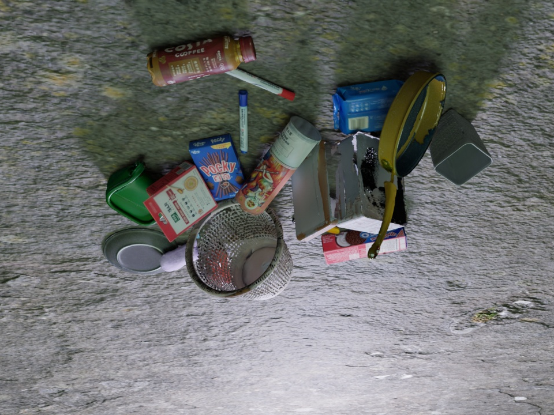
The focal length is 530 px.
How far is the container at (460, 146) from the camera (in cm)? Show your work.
Edges: (442, 115), (481, 171)
Real span ≈ 13.7 cm
Apparent span = √((481 − 442)² + (171 − 115)²) = 68 px
Depth = focal length × real span / apparent span = 530 × 13.7 / 68 = 106.8 cm
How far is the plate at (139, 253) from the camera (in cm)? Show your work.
Edges: (110, 233), (173, 249)
Real span ≈ 15.8 cm
Apparent span = √((173 − 110)² + (249 − 233)²) = 65 px
Depth = focal length × real span / apparent span = 530 × 15.8 / 65 = 128.8 cm
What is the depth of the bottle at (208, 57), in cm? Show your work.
Edges: (148, 70), (254, 47)
Real span ≈ 18.0 cm
Apparent span = √((254 − 148)² + (70 − 47)²) = 108 px
Depth = focal length × real span / apparent span = 530 × 18.0 / 108 = 88.3 cm
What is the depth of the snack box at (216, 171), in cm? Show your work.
Edges: (207, 137), (228, 198)
Real span ≈ 13.3 cm
Apparent span = √((228 − 207)² + (198 − 137)²) = 65 px
Depth = focal length × real span / apparent span = 530 × 13.3 / 65 = 108.4 cm
